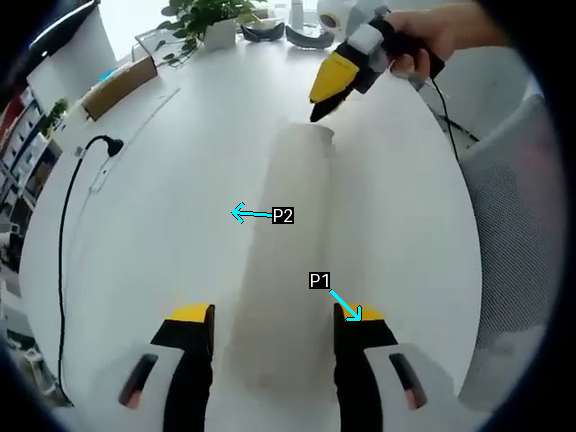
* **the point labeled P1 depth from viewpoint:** 8.3 centimetres
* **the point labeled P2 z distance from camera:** 17.5 centimetres
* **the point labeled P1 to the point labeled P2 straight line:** 13.9 centimetres
